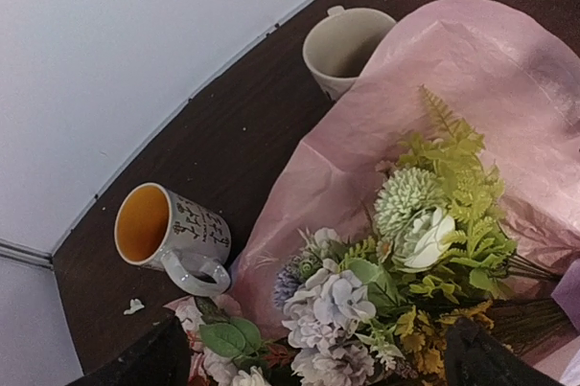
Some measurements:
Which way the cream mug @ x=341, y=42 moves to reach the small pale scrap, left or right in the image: left.
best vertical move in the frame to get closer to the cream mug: up
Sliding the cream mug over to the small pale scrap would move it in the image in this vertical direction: down.
